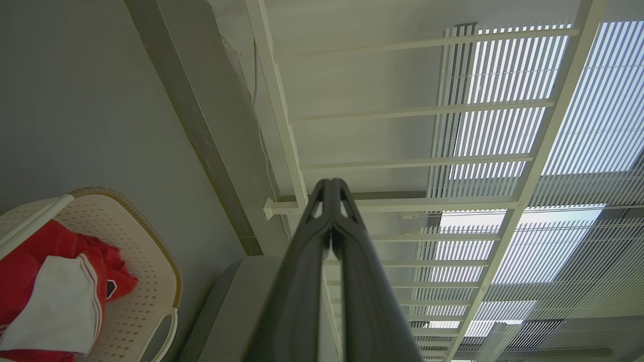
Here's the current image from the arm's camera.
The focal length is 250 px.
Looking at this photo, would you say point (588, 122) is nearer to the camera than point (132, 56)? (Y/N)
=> N
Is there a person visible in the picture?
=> No, nobody is visible.
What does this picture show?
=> A tilted indoor view shows a gripper in front of a pale railing-like frame and window blinds, with a basket of red and white fabric at the lower left.
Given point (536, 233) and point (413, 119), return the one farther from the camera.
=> Farther: point (536, 233)
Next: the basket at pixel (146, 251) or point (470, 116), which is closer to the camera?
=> That's the basket at pixel (146, 251).
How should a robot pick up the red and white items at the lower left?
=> Pinch a raised fold of the fabric and lift slowly so it doesn't snag on its container.
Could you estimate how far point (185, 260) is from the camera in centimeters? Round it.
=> 65 cm from the camera.
